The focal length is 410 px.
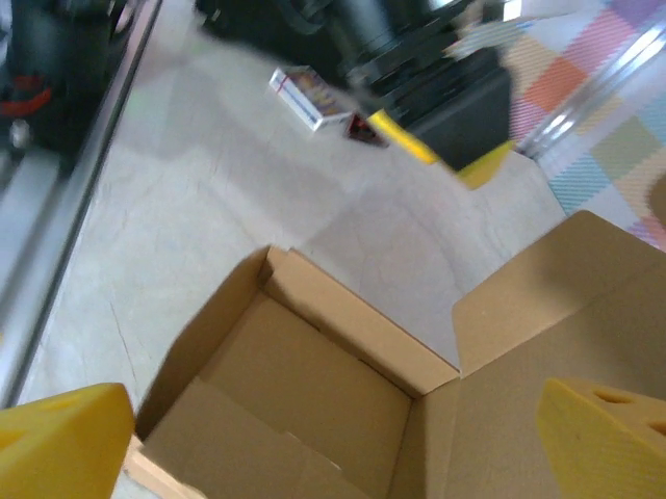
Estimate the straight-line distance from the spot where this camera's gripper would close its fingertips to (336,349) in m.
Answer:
0.226

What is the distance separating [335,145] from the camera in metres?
0.489

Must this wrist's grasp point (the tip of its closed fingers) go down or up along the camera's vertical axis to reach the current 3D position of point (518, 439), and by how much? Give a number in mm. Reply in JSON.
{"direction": "down", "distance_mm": 61}

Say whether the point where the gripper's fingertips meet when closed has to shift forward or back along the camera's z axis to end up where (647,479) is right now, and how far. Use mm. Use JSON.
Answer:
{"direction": "back", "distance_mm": 30}

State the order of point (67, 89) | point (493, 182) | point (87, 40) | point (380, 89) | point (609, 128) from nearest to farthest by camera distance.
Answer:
point (380, 89), point (87, 40), point (67, 89), point (493, 182), point (609, 128)

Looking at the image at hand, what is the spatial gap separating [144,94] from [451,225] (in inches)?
14.50

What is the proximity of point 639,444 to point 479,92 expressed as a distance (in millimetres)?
178

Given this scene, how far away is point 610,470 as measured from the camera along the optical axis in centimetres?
7.1

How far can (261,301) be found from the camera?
1.010 ft

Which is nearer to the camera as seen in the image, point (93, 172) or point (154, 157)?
point (93, 172)

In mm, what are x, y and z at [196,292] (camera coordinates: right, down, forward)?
(-92, 29, 285)

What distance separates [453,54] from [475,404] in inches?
8.02

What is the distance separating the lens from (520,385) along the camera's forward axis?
22.8 cm

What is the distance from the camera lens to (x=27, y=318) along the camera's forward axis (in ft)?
0.737

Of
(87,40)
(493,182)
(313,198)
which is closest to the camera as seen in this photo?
(87,40)

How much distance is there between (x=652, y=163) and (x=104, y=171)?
2.558 ft

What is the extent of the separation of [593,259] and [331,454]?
195 mm

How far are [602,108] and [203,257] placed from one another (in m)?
0.796

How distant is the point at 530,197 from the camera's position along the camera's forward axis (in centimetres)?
69.1

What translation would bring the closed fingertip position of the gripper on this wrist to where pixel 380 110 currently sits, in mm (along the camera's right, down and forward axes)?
(26, -108, 119)

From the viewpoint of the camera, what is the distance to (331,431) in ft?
0.895

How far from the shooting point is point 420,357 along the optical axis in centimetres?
29.3

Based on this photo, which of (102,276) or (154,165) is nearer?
(102,276)

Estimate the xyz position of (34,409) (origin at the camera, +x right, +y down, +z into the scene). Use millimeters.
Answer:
(-56, 30, 78)

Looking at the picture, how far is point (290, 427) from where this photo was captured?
261 mm

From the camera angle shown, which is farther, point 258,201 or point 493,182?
point 493,182

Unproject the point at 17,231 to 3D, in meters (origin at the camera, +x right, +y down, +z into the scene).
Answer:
(-0.192, -0.012, 0.250)
